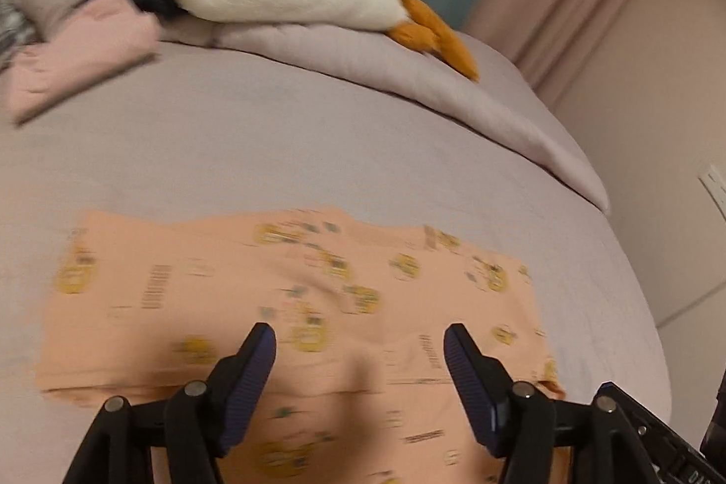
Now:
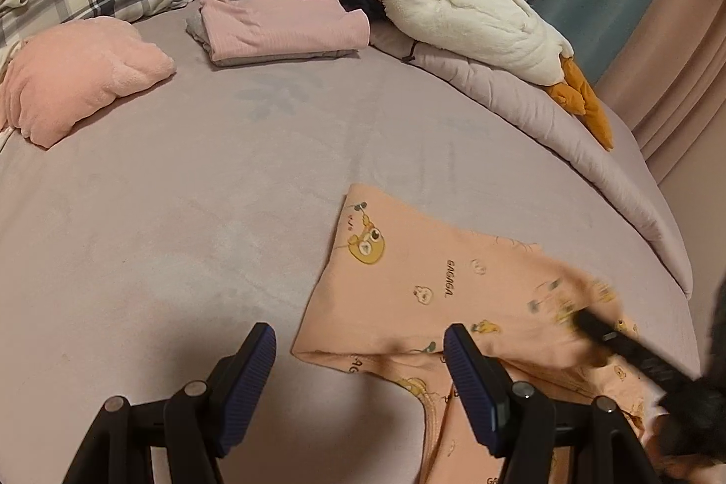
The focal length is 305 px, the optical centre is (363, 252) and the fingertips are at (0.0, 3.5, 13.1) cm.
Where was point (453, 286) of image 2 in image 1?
[163, 296]
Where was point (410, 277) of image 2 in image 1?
[113, 299]
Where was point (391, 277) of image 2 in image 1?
[100, 301]
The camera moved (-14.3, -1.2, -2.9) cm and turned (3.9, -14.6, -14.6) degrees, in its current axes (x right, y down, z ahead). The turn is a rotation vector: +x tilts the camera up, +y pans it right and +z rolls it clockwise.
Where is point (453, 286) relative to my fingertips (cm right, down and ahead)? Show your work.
In image 1: (163, 296)
Lens distortion: too large to triangulate
Depth by eye ≈ 20.6 cm
Right of the camera ≈ 6.3 cm
Down from the camera ≈ 2.4 cm
Offset = (right, down, depth) − fingertips = (6.3, 2.4, 20.6) − (0.0, 3.5, 13.1) = (6.3, -1.1, 7.5) cm
Would the fingertips close on that exact spot? no
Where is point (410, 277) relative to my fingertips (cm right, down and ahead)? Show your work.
In image 1: (113, 299)
Lens distortion: too large to triangulate
Depth by eye ≈ 20.5 cm
Right of the camera = (x − centre x) × depth / focal length = (410 − 363) × 20.5 / 305 = 3.2 cm
Down from the camera = (y − centre y) × depth / focal length = (277 − 252) × 20.5 / 305 = 1.7 cm
Offset = (right, down, depth) − fingertips = (3.2, 1.7, 20.5) − (0.0, 3.5, 13.1) = (3.2, -1.8, 7.4) cm
Would the fingertips close on that exact spot? no
